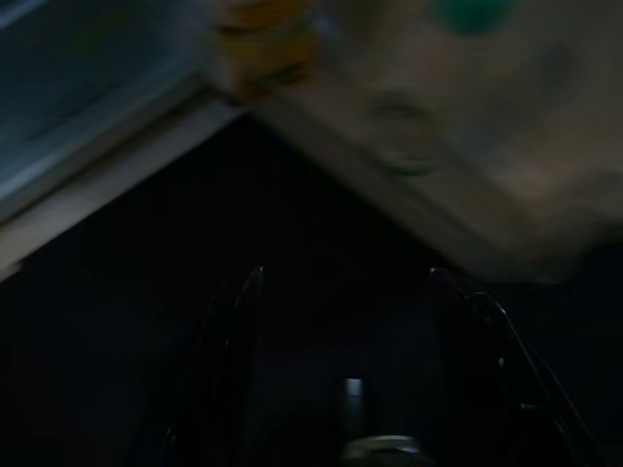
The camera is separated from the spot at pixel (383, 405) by 619 mm.
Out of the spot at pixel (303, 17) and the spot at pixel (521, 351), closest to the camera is the spot at pixel (521, 351).
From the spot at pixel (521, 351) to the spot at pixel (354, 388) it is 590 mm.
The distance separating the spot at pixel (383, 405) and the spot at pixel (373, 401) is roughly 17 mm.
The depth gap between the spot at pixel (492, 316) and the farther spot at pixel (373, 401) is 539 mm.
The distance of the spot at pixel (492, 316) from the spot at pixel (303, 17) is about 272 mm.
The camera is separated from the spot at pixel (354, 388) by 618 mm.
